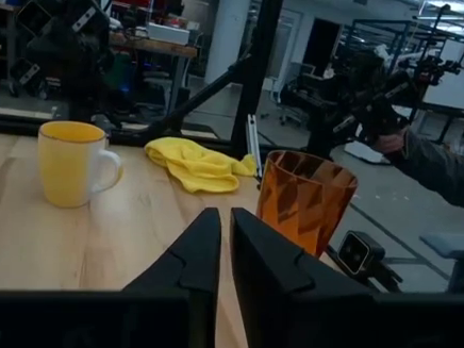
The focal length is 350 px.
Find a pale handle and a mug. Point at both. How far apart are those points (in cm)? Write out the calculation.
Pale handle: pixel (105, 154), depth ~ 46.5 cm
Mug: pixel (72, 142), depth ~ 43.1 cm
Gap across the image ~ 3.6 cm
Depth gap = 46.5 - 43.1 = 3.4 cm
Distance = sqrt(gap across the image**2 + depth gap**2) = sqrt(3.6**2 + 3.4**2) = 5.0 cm
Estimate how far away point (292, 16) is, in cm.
476.8
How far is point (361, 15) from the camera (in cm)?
469.1
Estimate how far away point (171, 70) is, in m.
2.783
